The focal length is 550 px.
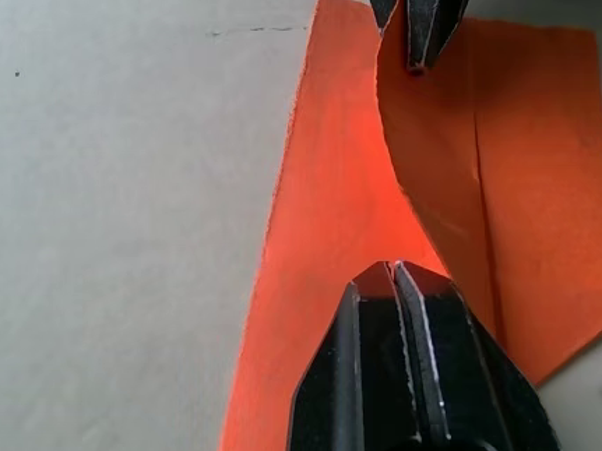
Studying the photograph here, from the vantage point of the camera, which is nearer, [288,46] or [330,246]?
[330,246]

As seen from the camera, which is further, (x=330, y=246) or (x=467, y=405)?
(x=330, y=246)

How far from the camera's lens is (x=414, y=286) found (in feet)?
0.254

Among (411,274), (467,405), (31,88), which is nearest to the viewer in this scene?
(467,405)

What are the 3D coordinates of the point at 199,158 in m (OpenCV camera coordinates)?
(-0.022, -0.014, 0.122)

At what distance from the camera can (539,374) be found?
96 mm

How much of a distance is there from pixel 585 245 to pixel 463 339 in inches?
2.45

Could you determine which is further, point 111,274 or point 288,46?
point 288,46

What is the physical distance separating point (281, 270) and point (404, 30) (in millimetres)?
62

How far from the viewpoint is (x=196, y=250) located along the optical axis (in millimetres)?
110

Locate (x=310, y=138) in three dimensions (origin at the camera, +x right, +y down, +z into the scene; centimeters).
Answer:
(0.2, -1.9, 12.4)

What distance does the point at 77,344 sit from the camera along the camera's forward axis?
0.330ft

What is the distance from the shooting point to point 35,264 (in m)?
0.110

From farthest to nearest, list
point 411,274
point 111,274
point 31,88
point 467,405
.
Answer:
point 31,88 → point 111,274 → point 411,274 → point 467,405

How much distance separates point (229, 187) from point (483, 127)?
0.062 m

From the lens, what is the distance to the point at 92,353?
3.92 inches

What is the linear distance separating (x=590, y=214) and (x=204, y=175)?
0.084 meters

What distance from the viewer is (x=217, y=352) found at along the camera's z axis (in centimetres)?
9.8

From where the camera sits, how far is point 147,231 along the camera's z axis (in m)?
0.113

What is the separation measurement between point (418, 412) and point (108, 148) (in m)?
0.093

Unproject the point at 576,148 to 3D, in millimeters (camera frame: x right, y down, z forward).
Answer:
(65, -18, 125)

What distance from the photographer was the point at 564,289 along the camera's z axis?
10.6cm

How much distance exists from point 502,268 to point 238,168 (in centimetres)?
5.9
